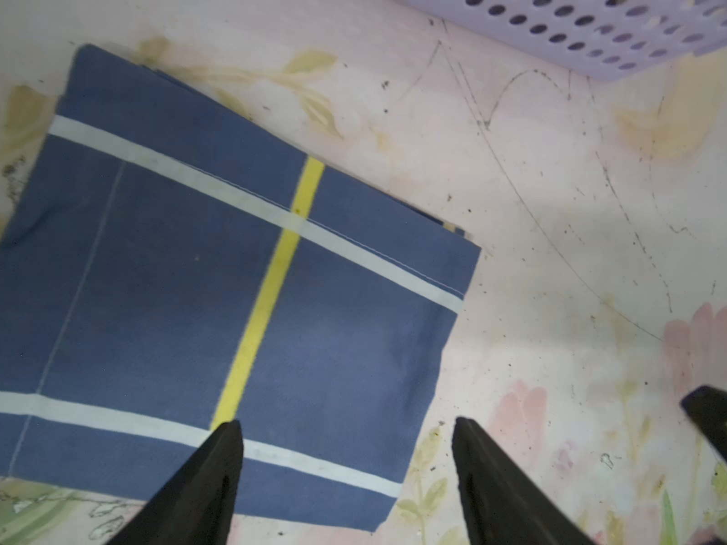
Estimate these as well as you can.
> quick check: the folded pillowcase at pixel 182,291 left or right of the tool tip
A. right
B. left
B
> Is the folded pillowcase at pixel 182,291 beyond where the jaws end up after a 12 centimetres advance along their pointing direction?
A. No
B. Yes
A
